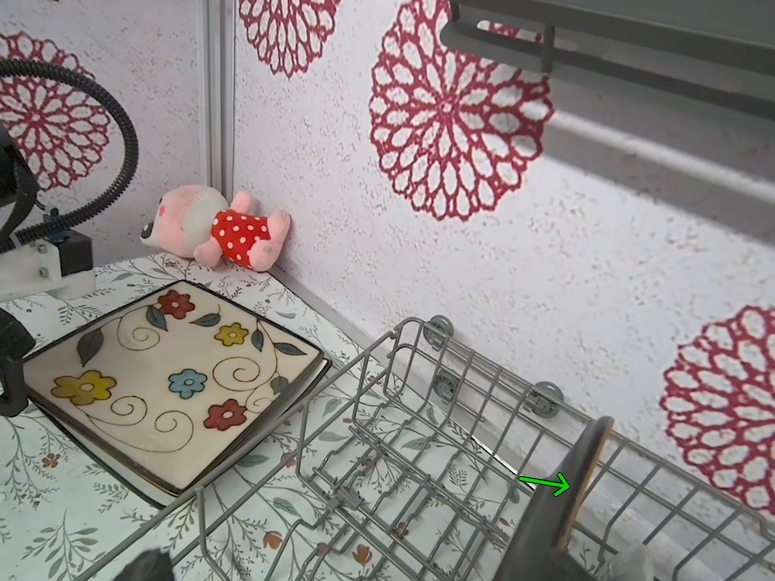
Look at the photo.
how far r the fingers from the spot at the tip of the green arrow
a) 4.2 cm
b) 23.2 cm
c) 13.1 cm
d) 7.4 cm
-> c
